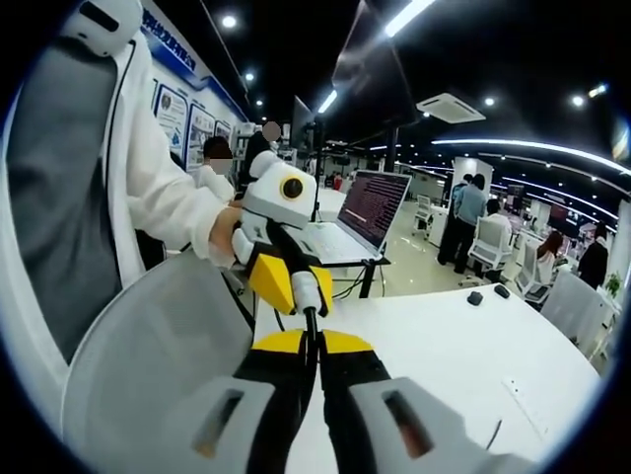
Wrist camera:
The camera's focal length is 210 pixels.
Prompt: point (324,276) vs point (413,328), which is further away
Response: Point (413,328)

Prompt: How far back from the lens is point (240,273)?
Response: 80.4in

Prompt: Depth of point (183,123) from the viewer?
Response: 70.5in

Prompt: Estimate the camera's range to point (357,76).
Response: 20.1in

